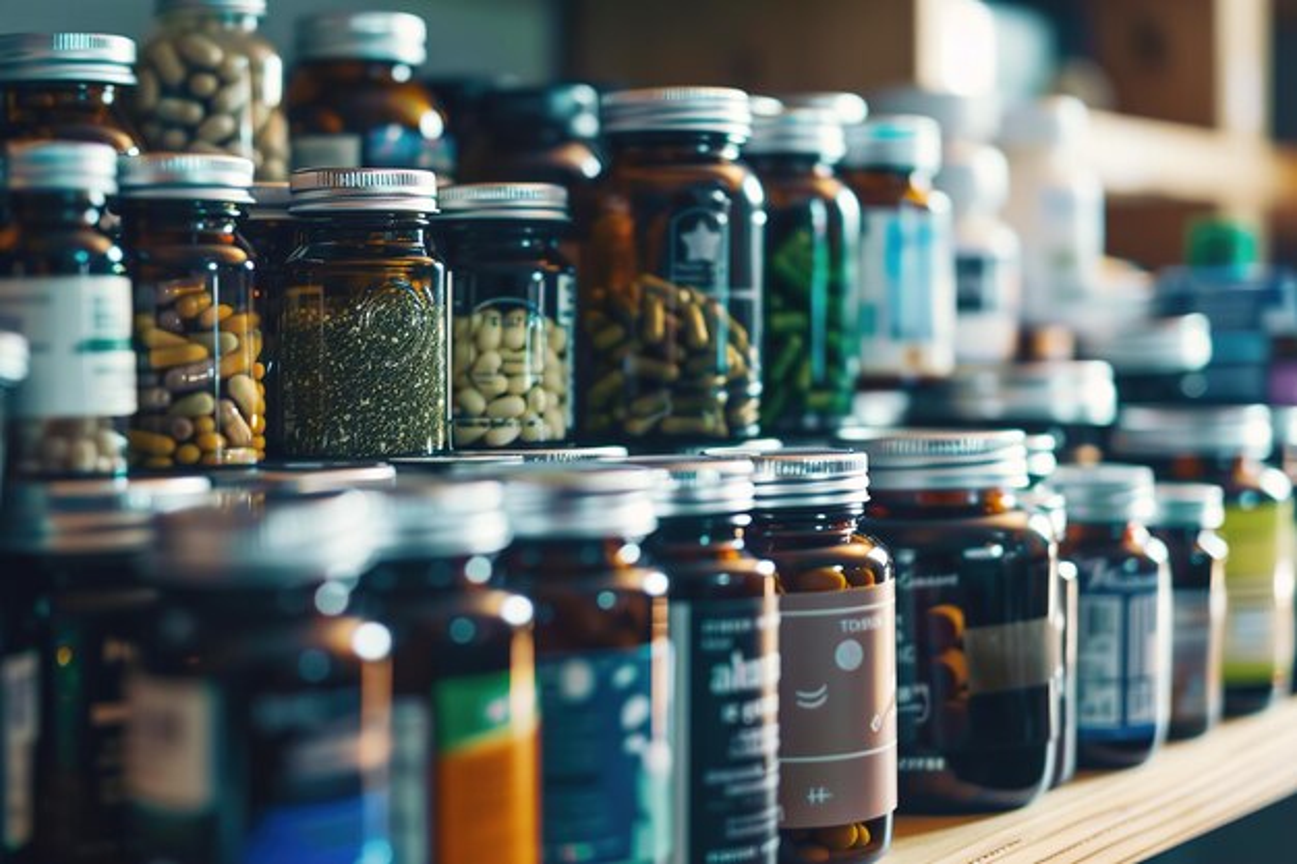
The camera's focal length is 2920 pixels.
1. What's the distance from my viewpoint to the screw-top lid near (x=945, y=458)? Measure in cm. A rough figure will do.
Close to 86 cm.
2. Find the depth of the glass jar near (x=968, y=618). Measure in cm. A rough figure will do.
85 cm from the camera.
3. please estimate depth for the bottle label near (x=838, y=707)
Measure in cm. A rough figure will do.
Its depth is about 78 cm.
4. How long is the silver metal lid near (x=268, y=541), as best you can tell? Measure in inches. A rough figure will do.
Estimated 2 in.
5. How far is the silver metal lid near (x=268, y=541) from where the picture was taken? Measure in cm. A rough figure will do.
64 cm or so.
